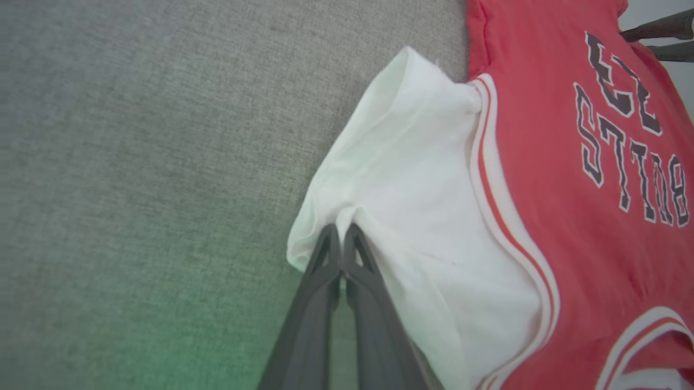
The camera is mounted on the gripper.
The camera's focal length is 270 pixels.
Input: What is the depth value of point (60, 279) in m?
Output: 0.076 metres.
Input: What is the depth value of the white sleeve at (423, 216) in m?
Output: 0.113 metres.
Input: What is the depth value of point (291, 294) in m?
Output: 0.096 metres.
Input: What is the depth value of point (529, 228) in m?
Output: 0.127 metres.
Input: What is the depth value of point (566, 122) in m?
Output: 0.158 metres.
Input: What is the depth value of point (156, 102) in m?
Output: 0.092 metres.
